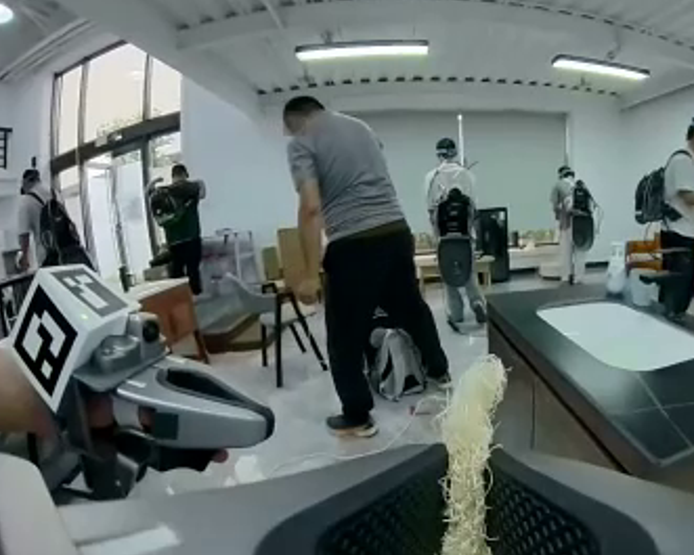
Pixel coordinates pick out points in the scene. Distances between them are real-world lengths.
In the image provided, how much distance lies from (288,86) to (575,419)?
4957mm

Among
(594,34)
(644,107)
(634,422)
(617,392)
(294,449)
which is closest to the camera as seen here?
(634,422)

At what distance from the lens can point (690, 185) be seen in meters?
1.246

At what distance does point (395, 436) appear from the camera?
1.476 metres

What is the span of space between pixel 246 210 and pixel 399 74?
2.781 m

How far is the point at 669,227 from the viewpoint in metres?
1.426

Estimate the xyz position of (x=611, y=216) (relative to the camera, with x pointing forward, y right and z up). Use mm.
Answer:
(3724, 4007, 1048)

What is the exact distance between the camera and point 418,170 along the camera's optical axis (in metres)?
4.442

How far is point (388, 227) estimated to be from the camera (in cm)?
137.1

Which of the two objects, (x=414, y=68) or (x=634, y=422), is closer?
(x=634, y=422)

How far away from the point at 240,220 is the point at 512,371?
4.538m

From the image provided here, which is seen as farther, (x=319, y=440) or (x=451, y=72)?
(x=451, y=72)

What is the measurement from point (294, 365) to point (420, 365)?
3.535 feet

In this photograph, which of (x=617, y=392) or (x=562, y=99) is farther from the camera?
(x=562, y=99)

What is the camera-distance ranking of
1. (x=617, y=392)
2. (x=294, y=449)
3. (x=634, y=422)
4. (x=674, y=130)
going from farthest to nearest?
(x=674, y=130)
(x=294, y=449)
(x=617, y=392)
(x=634, y=422)

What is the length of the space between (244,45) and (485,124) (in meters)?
3.310

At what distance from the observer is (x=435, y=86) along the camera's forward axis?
407.5 centimetres

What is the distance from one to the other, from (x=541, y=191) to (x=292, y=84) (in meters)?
3.937

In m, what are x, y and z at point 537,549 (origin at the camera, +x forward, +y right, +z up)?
(0.053, 0.041, -0.070)

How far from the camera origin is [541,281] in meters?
3.634

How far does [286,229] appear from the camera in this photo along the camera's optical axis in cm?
459.1

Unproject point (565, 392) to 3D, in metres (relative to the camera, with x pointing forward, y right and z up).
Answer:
(0.450, 0.375, -0.214)

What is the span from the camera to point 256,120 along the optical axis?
4.512 metres
